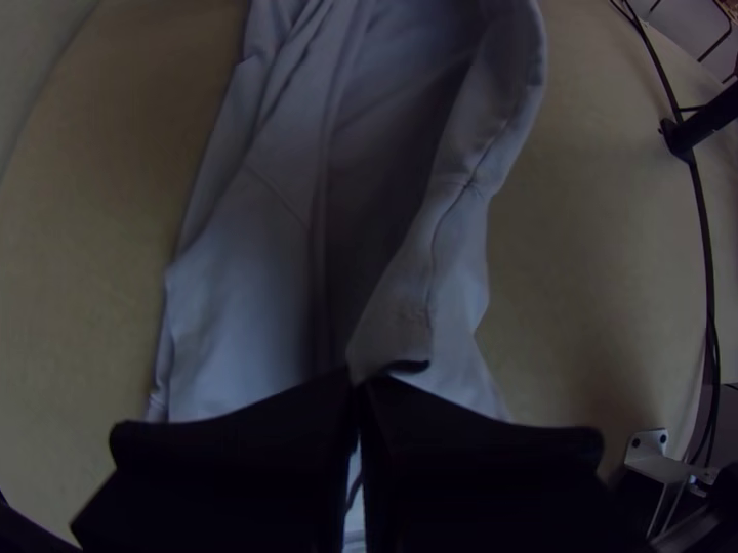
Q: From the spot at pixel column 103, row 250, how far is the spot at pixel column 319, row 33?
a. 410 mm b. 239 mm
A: b
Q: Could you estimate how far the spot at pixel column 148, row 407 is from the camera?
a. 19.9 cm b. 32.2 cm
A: a
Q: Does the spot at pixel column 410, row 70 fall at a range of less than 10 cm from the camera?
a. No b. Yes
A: a
